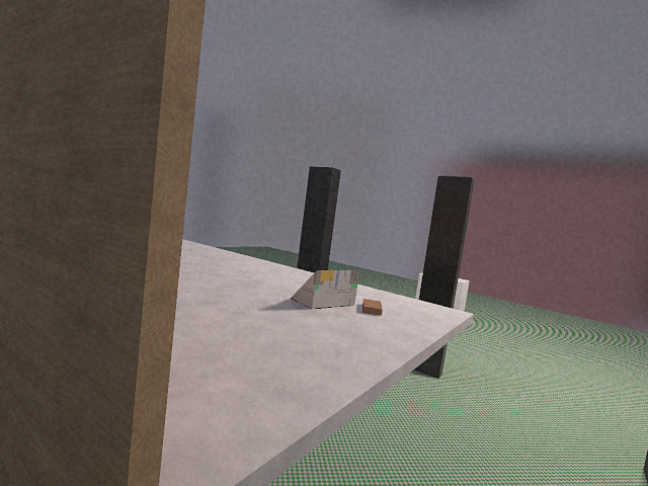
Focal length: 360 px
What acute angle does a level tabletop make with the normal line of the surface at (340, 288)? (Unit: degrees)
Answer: 0
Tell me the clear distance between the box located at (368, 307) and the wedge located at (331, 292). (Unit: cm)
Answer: 2.0
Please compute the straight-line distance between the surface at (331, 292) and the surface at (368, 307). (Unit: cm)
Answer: 9.5
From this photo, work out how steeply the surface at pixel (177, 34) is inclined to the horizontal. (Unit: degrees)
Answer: 90
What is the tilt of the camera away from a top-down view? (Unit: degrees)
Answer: 85
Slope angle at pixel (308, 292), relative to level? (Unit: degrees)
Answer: 90
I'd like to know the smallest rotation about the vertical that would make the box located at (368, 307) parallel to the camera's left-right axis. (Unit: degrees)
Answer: 84
